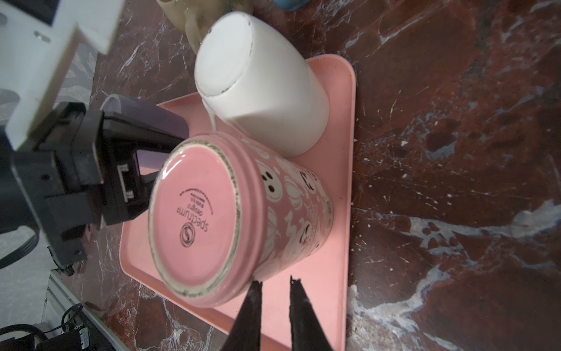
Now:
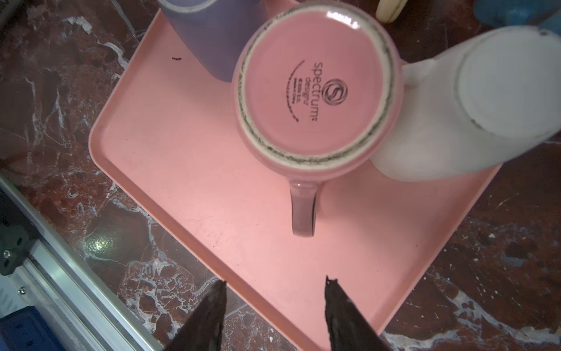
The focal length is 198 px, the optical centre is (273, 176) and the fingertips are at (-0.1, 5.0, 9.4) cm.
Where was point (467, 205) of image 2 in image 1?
[349, 135]
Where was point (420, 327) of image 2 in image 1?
[397, 283]
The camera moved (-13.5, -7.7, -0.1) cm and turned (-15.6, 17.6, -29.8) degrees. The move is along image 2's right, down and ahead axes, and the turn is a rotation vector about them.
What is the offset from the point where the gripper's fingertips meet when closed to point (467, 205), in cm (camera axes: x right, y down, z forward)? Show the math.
Same point in image 1: (349, 135)
Lens distortion: small
Corrected for the turn = (349, 135) rotated by (15.6, -17.6, 29.8) degrees = (313, 111)
Parallax in x = 313 - 467 = -154 px
Pixels from centre = 313 - 273 = 40 px
Depth = (focal length · move right - pixels from centre · move ahead) / parallax = (198 · (-13.5) - 40 · (-0.1)) / (-154) = (-2673 - (-4)) / (-154) = -2669 / (-154) = 17.3 cm
Right of the camera = (x - centre x) · depth / focal length = (467 - 273) · 17.3 / 198 = 17.0 cm
Down from the camera = (y - centre y) · depth / focal length = (205 - 176) · 17.3 / 198 = 2.5 cm
From the fingertips = (right, down, depth) - fingertips = (17.0, 2.5, 17.3) - (-0.1, 5.0, 9.4) = (17.1, -2.5, 7.9) cm
Between the fingers? no
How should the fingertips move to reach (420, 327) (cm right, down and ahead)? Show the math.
Same point in image 1: (397, 283)
Lens distortion: small
Corrected for the turn = (397, 283) rotated by (15.6, -17.6, 29.8) degrees = (276, 240)
Parallax in x = 276 - 420 = -144 px
Pixels from centre = 276 - 273 = 3 px
Depth = (focal length · move right - pixels from centre · move ahead) / parallax = (198 · (-13.5) - 3 · (-0.1)) / (-144) = (-2673 - (-0.3)) / (-144) = -2672.7 / (-144) = 18.6 cm
Right of the camera ≈ 14.0 cm
Down from the camera ≈ 13.3 cm
From the fingertips = (right, down, depth) - fingertips = (14.0, 13.3, 18.6) - (-0.1, 5.0, 9.4) = (14.1, 8.3, 9.2) cm
Between the fingers? no
